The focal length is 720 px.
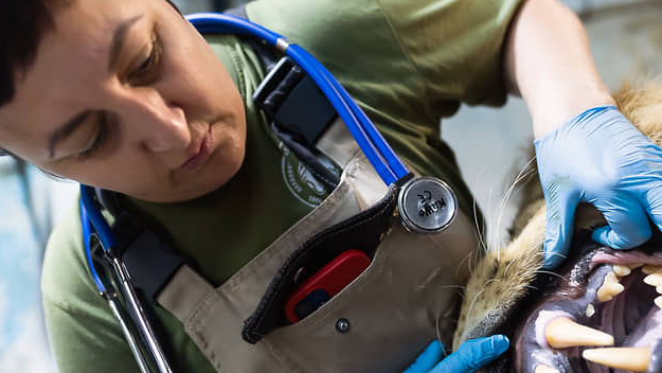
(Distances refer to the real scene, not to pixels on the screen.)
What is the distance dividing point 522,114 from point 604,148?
51.9 inches

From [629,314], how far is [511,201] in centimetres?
39

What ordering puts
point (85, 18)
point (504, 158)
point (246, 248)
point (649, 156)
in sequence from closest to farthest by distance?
point (85, 18), point (649, 156), point (246, 248), point (504, 158)

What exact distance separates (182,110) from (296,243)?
0.75 feet

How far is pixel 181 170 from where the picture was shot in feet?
2.65

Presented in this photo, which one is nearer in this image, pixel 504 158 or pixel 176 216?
pixel 176 216

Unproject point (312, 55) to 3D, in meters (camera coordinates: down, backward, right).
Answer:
(-0.17, -0.96, -0.02)

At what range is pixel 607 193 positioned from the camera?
76 centimetres

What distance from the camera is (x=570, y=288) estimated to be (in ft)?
2.50

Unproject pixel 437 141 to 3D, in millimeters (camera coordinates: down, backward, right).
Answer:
(-67, -1075, 159)

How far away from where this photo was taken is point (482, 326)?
2.75ft

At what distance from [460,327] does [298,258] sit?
0.23 meters

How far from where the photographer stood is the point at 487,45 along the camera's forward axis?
1.02 metres

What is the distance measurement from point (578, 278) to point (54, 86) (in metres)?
0.56

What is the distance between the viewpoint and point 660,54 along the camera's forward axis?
212 centimetres

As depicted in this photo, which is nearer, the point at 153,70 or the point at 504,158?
the point at 153,70

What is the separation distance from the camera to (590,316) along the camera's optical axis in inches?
28.5

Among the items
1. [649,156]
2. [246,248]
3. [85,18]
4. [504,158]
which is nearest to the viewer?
[85,18]

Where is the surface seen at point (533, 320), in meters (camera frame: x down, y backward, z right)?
(0.14, -0.76, 0.21)

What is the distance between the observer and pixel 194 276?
88 centimetres

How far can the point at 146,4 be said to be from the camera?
717mm

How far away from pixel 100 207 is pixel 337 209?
1.04 feet

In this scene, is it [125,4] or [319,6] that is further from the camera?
[319,6]
